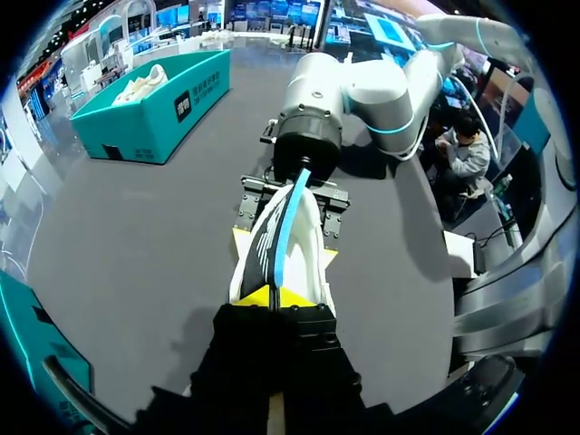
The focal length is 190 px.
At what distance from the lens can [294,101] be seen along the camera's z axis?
22.5cm

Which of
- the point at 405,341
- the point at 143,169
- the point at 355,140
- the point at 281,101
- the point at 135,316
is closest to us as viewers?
the point at 135,316

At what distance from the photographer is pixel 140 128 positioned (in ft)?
0.760

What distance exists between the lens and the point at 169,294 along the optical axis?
202mm

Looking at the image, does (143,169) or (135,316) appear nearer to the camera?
(135,316)

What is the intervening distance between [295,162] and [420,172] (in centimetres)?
43.4

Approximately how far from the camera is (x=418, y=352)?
0.621 ft

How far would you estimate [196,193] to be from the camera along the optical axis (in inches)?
11.24

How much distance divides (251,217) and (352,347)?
0.213m

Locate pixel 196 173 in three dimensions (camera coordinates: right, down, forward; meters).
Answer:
(-0.153, -0.076, 0.307)

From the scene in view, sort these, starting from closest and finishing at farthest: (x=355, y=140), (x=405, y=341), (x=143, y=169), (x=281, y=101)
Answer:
(x=405, y=341) → (x=143, y=169) → (x=355, y=140) → (x=281, y=101)

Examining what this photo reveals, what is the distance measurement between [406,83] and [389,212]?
232 millimetres

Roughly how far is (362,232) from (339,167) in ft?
0.474

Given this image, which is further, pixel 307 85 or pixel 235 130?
pixel 235 130

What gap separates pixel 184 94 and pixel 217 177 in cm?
19.8

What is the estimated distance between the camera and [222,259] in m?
0.240

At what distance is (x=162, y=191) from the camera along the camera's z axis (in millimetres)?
279

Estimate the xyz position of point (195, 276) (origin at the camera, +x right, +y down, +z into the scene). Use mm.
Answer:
(-114, 78, 222)

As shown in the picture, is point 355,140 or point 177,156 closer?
point 177,156

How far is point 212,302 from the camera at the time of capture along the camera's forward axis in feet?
0.686

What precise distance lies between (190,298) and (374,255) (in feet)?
0.891

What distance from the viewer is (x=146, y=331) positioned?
0.169 metres

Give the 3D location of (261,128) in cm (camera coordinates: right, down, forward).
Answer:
(-4.9, -19.8, 39.6)
